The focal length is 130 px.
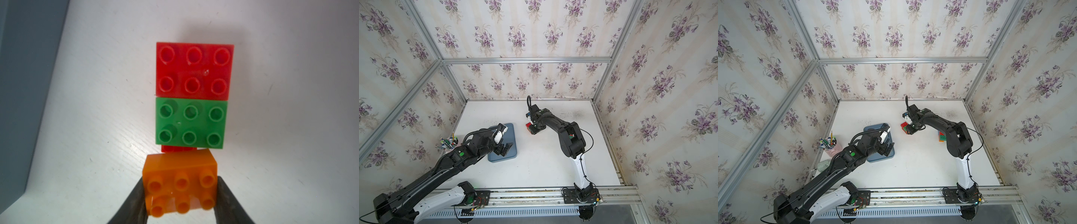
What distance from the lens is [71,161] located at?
0.449ft

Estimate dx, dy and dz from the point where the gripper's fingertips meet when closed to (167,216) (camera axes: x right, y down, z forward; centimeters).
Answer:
(-1.6, 6.2, 4.9)

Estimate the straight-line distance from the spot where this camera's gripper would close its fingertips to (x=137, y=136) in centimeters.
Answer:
6.1

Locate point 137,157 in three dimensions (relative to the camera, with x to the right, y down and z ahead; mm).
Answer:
(-45, 45, 132)

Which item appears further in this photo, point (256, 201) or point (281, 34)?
point (256, 201)

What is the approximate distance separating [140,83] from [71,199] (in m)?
0.155

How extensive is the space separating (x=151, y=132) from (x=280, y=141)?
126 mm

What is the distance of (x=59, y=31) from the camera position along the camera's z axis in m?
0.110

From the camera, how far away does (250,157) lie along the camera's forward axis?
4.92 inches

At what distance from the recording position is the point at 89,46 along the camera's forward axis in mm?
114

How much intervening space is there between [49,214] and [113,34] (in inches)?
8.26

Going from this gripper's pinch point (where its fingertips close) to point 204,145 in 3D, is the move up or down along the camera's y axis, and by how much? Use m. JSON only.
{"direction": "up", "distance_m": 0.029}

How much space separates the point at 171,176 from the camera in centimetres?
7.1

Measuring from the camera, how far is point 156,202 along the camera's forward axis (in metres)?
0.070

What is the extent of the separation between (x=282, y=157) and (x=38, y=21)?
0.254 metres

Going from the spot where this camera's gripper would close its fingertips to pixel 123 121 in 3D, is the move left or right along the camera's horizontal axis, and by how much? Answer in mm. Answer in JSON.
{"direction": "left", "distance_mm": 58}

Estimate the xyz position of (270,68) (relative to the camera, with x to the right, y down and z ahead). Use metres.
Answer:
(0.078, -0.035, 0.109)

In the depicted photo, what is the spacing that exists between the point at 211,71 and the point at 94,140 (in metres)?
0.132

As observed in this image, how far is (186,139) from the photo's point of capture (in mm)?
84

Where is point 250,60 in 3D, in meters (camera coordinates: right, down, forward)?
(0.060, -0.041, 0.109)

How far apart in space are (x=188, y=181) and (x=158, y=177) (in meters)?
0.017

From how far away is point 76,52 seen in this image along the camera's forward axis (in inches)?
4.54

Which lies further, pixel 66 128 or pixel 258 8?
pixel 66 128

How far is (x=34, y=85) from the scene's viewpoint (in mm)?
121
